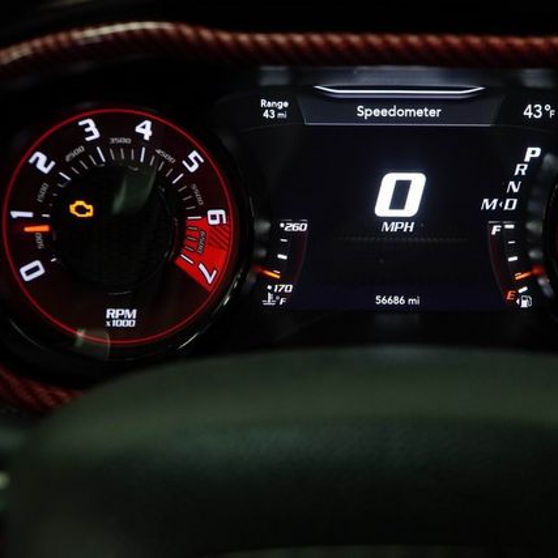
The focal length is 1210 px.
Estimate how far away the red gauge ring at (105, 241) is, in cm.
51.0
